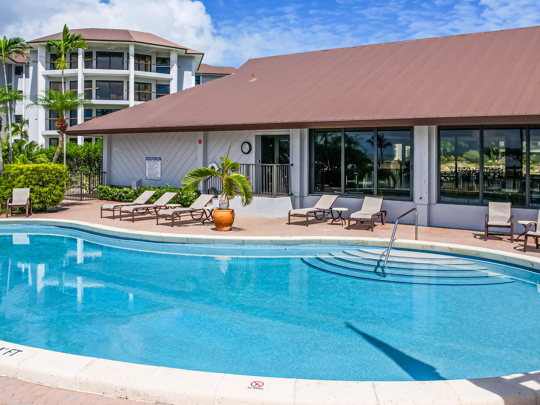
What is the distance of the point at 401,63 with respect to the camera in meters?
18.2

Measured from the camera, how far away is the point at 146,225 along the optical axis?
609 inches

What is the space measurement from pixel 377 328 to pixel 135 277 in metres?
5.17

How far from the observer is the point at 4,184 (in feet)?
57.0

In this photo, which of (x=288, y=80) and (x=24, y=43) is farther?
(x=24, y=43)

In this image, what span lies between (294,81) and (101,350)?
15.5 meters

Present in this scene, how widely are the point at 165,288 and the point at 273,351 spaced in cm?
360

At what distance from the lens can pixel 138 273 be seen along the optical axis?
10.5m

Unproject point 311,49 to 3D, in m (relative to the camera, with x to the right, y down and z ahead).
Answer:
(1.77, -6.64, 22.46)

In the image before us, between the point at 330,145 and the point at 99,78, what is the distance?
116ft

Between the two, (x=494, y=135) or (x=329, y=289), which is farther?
(x=494, y=135)

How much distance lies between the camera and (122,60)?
1879 inches

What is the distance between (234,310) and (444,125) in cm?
963

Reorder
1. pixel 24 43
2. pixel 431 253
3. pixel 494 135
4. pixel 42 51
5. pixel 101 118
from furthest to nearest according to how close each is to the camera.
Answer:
1. pixel 42 51
2. pixel 24 43
3. pixel 101 118
4. pixel 494 135
5. pixel 431 253

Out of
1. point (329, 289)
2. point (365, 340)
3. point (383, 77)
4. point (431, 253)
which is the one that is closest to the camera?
point (365, 340)

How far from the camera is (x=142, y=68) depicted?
159ft

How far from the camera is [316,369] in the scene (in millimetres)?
5904

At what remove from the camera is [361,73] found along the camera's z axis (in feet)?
60.9

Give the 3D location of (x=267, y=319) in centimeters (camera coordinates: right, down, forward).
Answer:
(-5, 178, 771)

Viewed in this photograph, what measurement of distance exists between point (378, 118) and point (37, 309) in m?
10.4

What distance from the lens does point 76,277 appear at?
33.1 ft

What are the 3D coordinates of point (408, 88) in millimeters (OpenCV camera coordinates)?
(4290, -3534, 16151)

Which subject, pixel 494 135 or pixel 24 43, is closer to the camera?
pixel 494 135
